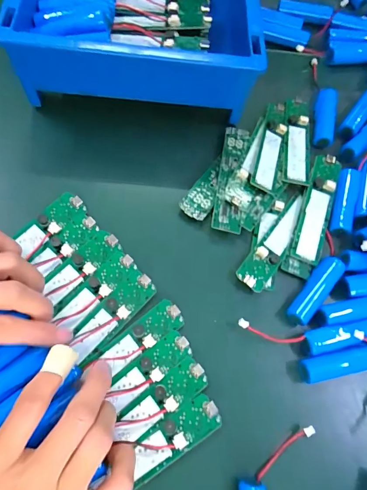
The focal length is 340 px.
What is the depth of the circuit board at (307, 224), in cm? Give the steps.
Opposite edges: (334, 156), (295, 277)
Real size ≈ 11.9 cm
Size in the image = sqrt((334 - 295)^2 + (277 - 156)^2) = 127 px
Distance = focal length * real size / size in the image = 340 * 11.9 / 127 = 31.9 cm
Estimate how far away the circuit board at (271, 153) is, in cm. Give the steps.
Opposite edges: (282, 104), (263, 191)
Real size ≈ 9.0 cm
Size in the image = sqrt((282 - 263)^2 + (191 - 104)^2) = 89 px
Distance = focal length * real size / size in the image = 340 * 9.0 / 89 = 34.4 cm
